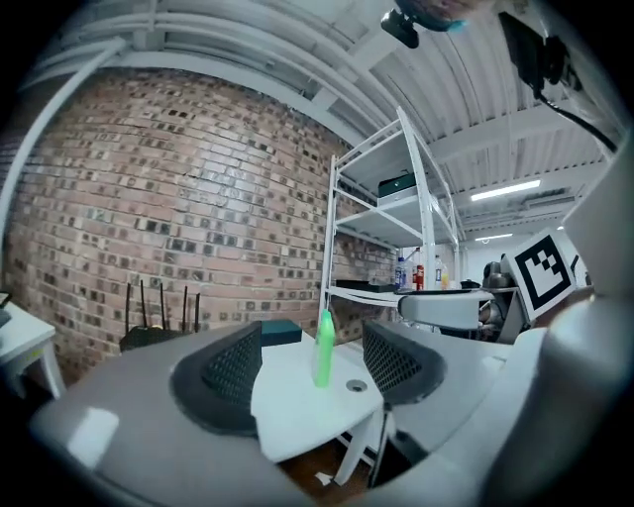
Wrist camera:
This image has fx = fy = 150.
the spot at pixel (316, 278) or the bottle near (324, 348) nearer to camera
the bottle near (324, 348)

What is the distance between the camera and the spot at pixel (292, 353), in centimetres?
53.9 cm

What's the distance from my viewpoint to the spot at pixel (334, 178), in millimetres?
1008 mm

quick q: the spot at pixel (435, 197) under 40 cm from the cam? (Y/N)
N

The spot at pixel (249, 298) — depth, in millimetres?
678 mm

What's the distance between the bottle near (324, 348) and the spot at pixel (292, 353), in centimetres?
26.4 cm

